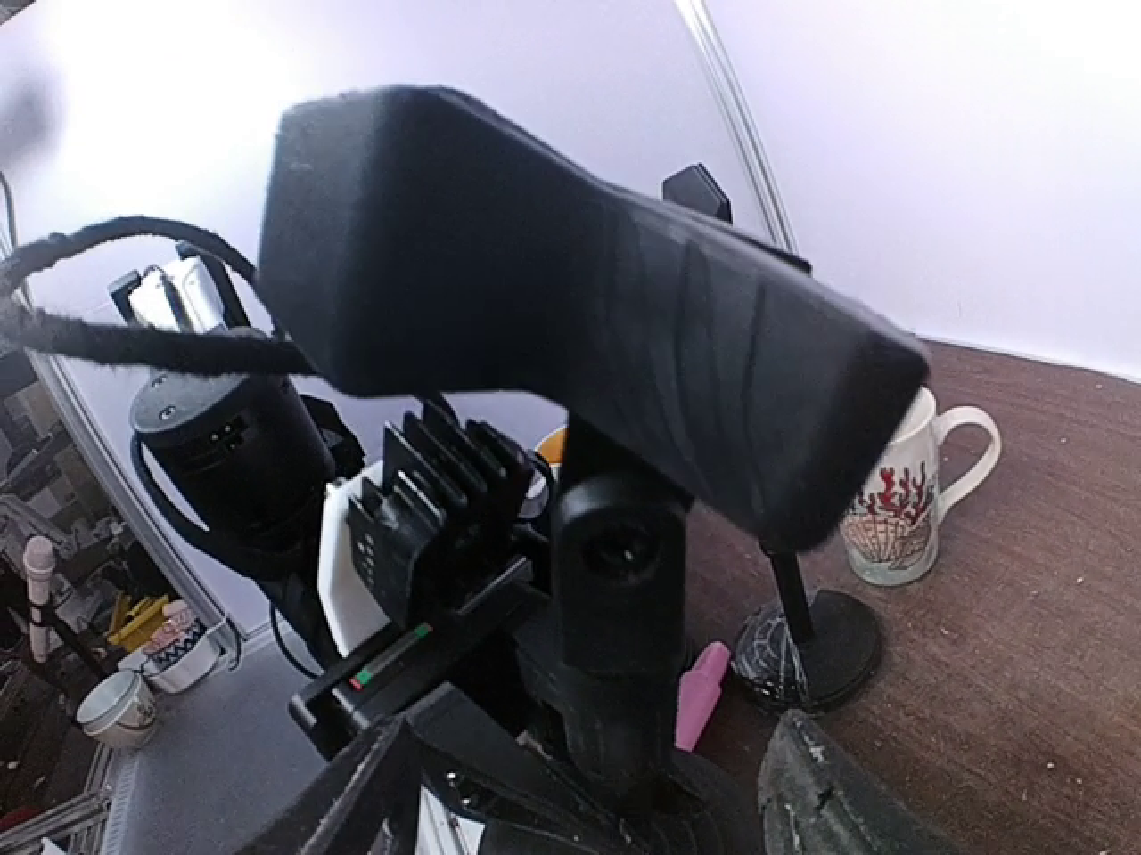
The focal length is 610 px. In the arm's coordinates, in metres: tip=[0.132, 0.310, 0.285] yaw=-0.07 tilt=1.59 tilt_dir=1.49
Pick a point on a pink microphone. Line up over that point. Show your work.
Pink microphone: at (705, 697)
Where the gripper would land: (589, 747)
Offset right in the picture ~ -0.013 m, after correcting for the viewing angle (in raw pixels, the point is right of the landing spot)
Offset up in the picture ~ 0.217 m
Picture right, in the arm's axes = (cos(yaw), sin(yaw)) = (cos(-0.07), sin(-0.07)) = (0.998, -0.070)
Picture up, in the arm's axes = (-sin(yaw), cos(yaw)) = (0.070, 0.998)
Move = offset right * picture right + offset up * picture up = -0.013 * (0.998, -0.070) + 0.217 * (0.070, 0.998) = (0.002, 0.217) m
Target = tip + move = (0.132, 0.310) + (0.002, 0.217) = (0.134, 0.527) m
Length of the move = sqrt(0.002**2 + 0.217**2) = 0.217 m
Lined up already (within 0.02 m)? 0.217 >= 0.02, so no
